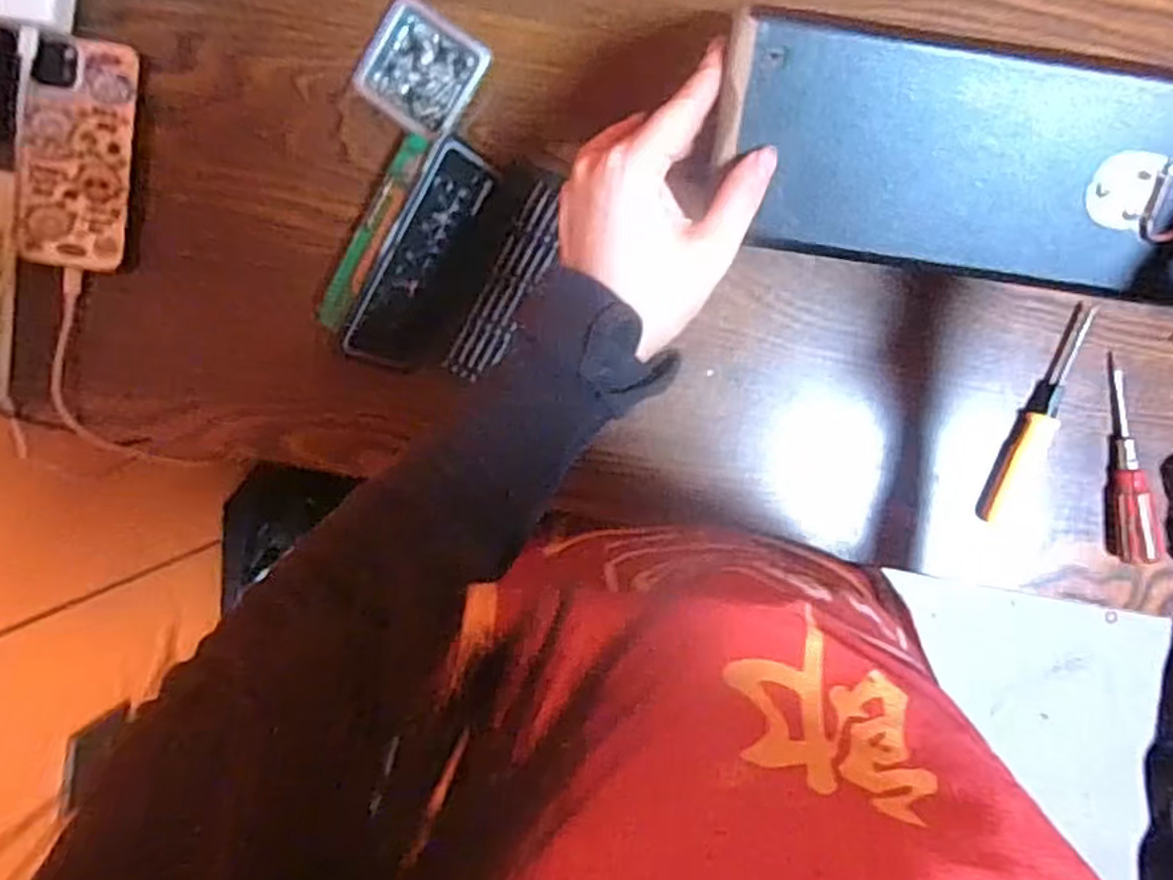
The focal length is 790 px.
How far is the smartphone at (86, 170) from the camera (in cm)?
49.6
